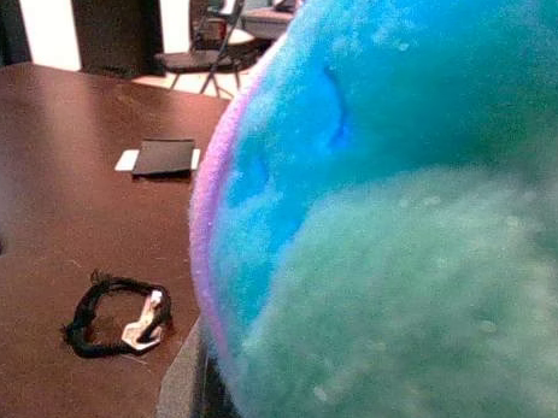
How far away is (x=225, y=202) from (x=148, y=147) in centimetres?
49.1

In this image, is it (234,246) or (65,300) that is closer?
(234,246)

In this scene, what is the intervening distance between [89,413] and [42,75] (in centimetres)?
75.9

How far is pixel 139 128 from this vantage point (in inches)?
23.21

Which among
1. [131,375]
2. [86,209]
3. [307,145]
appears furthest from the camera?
[86,209]

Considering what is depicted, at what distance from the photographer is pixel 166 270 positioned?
33.0 cm

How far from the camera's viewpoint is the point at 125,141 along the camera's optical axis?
1.795 feet

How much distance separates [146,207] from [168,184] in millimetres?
49

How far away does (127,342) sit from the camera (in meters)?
0.274

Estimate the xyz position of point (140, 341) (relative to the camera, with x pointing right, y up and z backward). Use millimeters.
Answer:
(-80, -76, -275)

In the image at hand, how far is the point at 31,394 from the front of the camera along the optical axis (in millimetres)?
248

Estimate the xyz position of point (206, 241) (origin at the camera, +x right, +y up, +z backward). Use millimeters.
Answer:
(-10, -4, -64)

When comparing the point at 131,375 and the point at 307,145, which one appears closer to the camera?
the point at 307,145

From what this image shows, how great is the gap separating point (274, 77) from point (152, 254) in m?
0.302

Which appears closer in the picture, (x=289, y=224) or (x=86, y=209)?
(x=289, y=224)

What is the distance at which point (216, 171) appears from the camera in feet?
0.213

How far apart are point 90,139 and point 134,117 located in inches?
3.33

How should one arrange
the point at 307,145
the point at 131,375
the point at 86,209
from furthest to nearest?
1. the point at 86,209
2. the point at 131,375
3. the point at 307,145

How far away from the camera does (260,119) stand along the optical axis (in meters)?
0.061

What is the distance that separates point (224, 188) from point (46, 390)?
24.2cm

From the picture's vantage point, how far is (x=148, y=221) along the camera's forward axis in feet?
1.276

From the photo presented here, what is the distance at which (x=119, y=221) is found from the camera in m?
0.387

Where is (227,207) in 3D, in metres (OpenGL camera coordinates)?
(-0.007, 0.000, -0.062)
